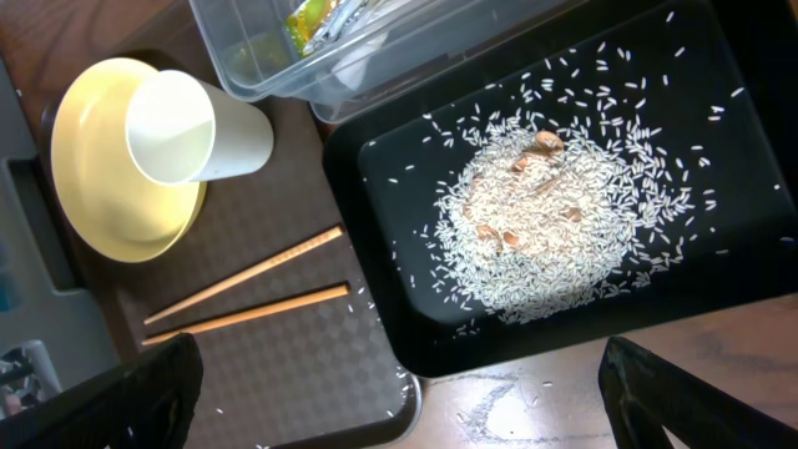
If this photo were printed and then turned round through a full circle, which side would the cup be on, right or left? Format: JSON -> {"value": "left"}
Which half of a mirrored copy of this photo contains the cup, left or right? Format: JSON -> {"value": "right"}
